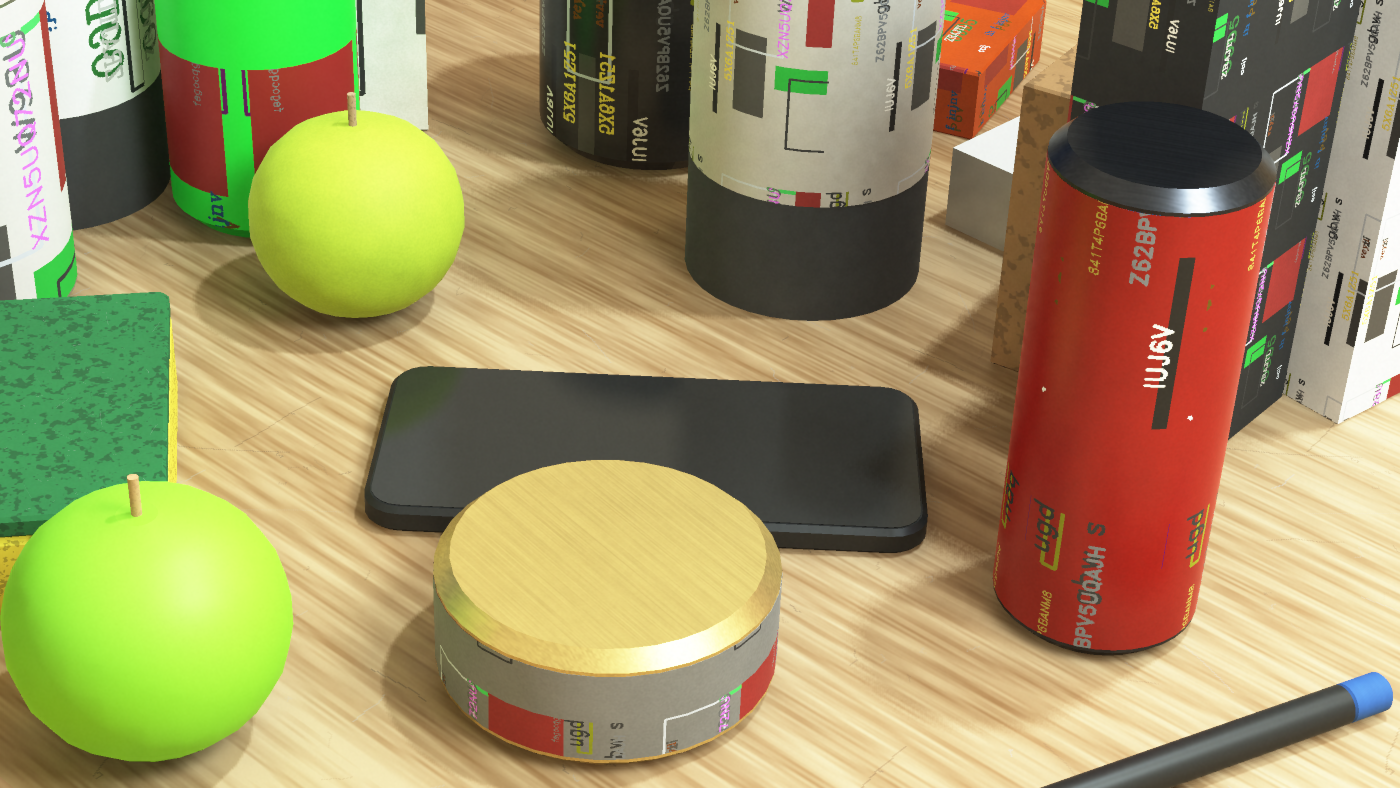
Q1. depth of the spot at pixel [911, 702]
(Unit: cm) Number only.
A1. 59.2

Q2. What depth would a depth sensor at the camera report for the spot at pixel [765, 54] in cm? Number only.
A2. 70.0

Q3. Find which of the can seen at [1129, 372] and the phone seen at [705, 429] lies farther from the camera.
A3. phone

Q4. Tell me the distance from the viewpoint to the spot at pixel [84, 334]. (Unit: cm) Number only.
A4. 66.1

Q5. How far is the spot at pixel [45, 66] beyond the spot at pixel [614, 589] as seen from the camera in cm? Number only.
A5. 12.6

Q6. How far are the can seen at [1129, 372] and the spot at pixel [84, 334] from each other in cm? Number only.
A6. 28.9

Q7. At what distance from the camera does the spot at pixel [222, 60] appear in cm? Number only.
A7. 73.6

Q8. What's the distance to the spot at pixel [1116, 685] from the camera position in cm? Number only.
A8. 60.0

